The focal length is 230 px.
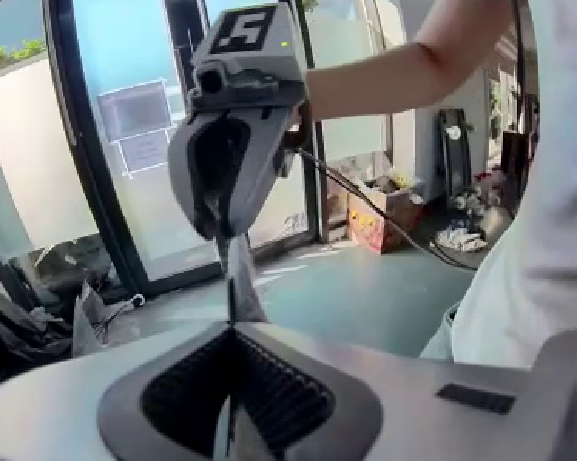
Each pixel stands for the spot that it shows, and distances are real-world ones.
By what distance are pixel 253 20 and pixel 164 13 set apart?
1.533 m

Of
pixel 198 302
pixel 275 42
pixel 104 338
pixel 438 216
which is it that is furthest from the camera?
pixel 438 216

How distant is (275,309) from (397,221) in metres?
1.244

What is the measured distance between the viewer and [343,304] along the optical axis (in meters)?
1.588

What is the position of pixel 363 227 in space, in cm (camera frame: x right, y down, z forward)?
(69.3, -2.5, 219.2)

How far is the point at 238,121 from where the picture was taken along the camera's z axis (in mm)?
166

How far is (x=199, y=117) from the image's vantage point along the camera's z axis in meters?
0.171

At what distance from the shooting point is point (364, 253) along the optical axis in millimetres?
2086

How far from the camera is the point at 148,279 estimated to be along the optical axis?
1.542 meters

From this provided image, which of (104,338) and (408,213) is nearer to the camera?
(104,338)

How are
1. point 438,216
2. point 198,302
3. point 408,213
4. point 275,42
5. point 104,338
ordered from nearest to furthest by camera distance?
1. point 275,42
2. point 104,338
3. point 198,302
4. point 408,213
5. point 438,216

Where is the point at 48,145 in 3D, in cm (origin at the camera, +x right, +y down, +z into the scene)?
(-141.9, -51.1, 87.9)

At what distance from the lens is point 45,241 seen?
1069mm

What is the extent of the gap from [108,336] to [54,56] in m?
1.838

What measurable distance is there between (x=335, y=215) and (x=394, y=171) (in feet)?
2.320

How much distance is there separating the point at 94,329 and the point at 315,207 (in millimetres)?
1980

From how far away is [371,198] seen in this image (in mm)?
1994

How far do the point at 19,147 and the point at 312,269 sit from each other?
2288 mm

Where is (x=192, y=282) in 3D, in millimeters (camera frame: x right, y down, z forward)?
(-754, 433, 1733)

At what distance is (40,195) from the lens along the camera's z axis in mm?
951

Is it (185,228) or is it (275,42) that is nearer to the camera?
(275,42)

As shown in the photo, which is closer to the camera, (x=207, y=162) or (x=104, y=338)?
(x=207, y=162)

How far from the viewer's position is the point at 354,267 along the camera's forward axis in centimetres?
192.9
